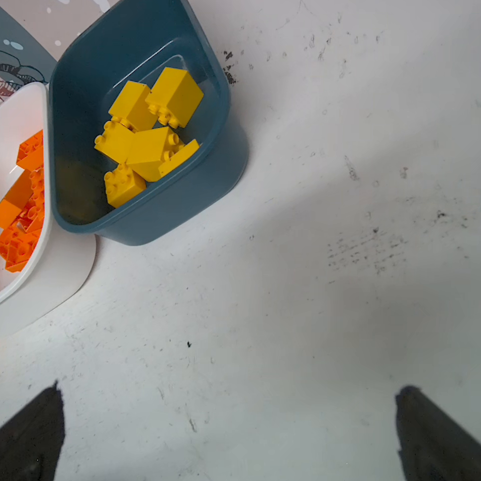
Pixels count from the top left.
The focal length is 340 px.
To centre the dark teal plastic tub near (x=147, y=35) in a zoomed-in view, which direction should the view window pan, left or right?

left

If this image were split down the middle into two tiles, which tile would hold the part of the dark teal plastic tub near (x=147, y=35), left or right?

left

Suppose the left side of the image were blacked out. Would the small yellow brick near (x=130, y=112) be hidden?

yes

